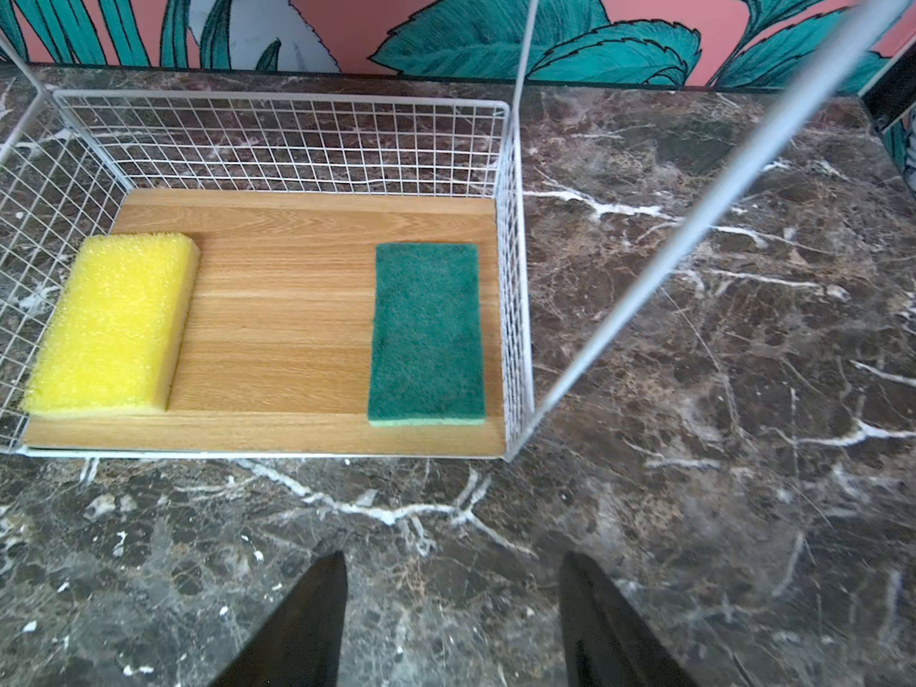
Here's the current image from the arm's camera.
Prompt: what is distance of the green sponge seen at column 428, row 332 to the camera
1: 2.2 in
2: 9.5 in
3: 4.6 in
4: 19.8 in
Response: 2

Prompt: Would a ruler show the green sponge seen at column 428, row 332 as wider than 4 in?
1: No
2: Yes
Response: 1

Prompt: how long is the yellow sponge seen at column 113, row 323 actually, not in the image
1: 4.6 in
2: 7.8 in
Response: 1

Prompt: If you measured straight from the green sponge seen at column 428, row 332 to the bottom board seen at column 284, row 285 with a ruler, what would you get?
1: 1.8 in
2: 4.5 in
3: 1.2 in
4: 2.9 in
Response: 2

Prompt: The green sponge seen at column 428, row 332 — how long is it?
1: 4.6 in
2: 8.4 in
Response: 1

